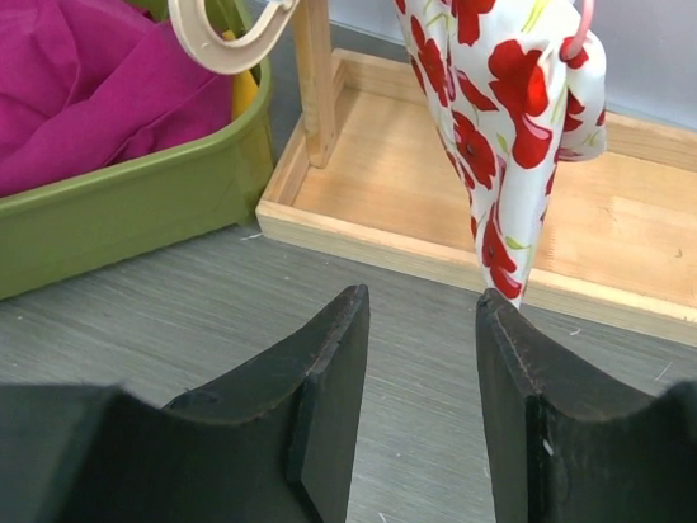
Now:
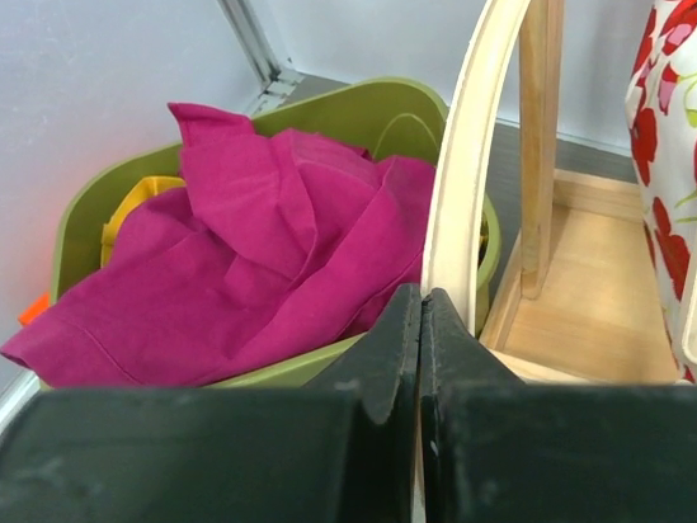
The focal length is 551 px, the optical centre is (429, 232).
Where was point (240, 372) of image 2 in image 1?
out of view
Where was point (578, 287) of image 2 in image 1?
[363, 158]
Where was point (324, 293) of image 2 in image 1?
[86, 122]
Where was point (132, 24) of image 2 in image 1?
out of view
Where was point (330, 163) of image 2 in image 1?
[98, 4]
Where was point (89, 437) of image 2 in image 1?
on the gripper
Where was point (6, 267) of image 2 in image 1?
out of view
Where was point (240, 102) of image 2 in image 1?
out of view
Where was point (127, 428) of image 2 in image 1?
on the gripper
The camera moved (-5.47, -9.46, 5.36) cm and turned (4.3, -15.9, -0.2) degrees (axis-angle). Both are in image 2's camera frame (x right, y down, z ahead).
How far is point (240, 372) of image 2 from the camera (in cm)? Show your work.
Same point in image 1: out of view, so can't triangulate
Depth ≈ 38.9 cm
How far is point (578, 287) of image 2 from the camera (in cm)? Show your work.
Same point in image 1: (363, 158)
Lens distortion: small
With the camera's turn undone = (363, 158) rotated by (-4.3, 15.9, 0.2) degrees = (517, 200)
Shift in y = 200 - 287 = -87 px
Pixels from centre = 200 - 232 = -32 px
Depth = (focal length × move down - pixels from centre × move ahead) / shift = (551 × (-9.46) - (-32) × 5.36) / (-87) = (-5212.46 - (-171.52)) / (-87) = -5040.94 / (-87) = 57.9 cm
